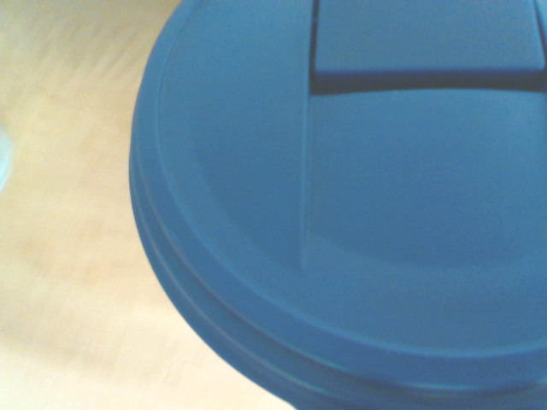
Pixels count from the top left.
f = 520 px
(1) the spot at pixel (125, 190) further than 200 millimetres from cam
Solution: Yes
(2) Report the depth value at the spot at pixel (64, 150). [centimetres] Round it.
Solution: 40 centimetres
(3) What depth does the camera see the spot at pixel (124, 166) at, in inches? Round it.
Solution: 16 inches
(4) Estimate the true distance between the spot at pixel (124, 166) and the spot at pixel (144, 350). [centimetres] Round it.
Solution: 14 centimetres
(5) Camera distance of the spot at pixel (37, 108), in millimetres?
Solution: 408 millimetres
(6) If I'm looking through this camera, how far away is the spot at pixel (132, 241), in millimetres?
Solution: 384 millimetres
